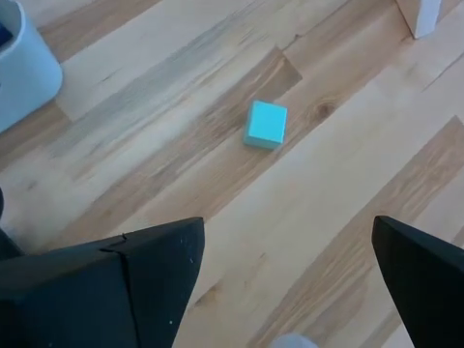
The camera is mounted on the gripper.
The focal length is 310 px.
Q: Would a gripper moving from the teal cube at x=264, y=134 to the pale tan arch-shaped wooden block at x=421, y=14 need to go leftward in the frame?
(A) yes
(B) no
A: (B) no
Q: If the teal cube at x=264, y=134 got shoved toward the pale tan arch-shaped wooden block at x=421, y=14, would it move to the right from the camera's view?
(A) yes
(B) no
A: (A) yes
